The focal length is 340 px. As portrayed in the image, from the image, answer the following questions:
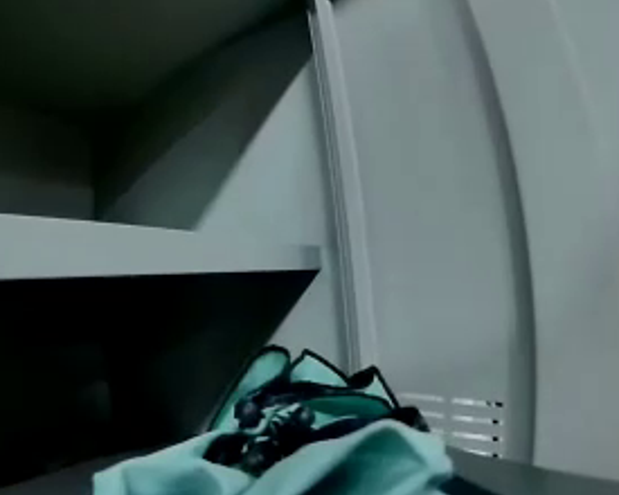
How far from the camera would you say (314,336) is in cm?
26.7

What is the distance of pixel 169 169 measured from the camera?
365 millimetres

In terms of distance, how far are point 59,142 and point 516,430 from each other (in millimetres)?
576

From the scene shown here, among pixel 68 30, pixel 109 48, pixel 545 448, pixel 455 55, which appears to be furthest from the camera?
pixel 109 48

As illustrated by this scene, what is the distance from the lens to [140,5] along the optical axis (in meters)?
0.240

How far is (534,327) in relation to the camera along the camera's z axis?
15.8cm

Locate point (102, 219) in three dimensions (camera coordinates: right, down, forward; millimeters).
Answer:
(-287, -44, 425)

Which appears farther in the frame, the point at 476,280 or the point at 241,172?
the point at 241,172

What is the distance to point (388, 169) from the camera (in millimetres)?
215

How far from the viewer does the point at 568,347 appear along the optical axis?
0.144 metres

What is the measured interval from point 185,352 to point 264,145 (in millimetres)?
231

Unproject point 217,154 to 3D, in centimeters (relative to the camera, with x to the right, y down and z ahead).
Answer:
(-9.2, -9.6, 33.3)

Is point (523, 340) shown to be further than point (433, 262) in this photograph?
No

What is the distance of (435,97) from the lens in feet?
0.646

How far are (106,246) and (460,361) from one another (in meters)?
0.188

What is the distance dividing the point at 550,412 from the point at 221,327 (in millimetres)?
274

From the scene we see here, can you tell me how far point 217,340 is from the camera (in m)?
0.322

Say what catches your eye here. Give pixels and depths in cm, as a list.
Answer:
- door (570, 156): 14.7 cm
- shelf (28, 241): 8.5 cm
